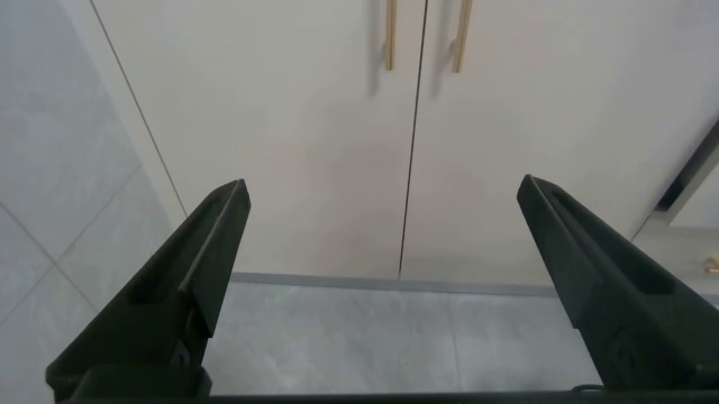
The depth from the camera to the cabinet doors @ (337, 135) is 20 inches.
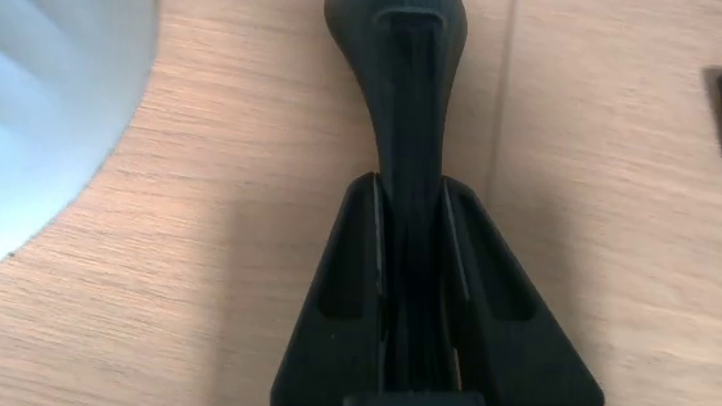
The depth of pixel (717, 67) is 5 inches.
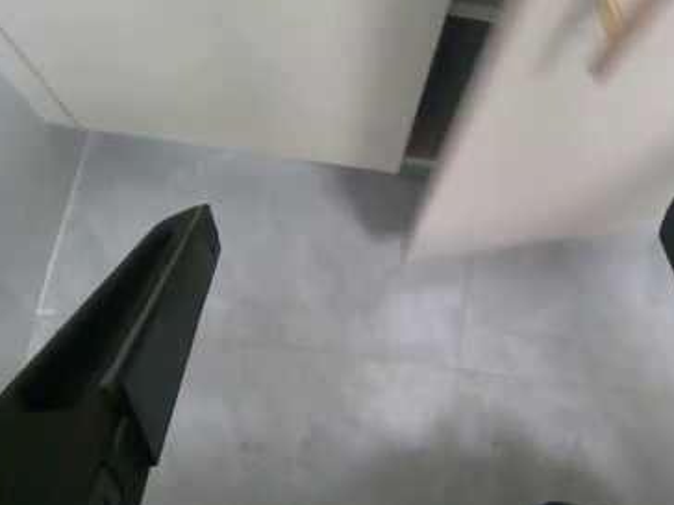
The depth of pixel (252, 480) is 30 inches.
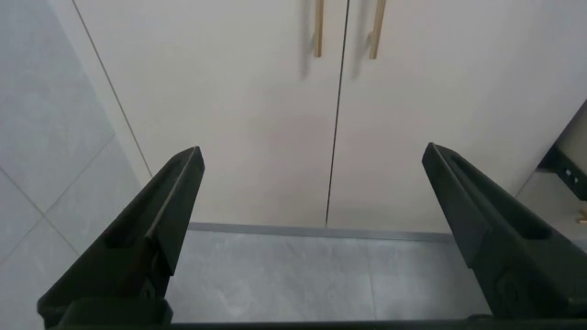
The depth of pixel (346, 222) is 28 inches.
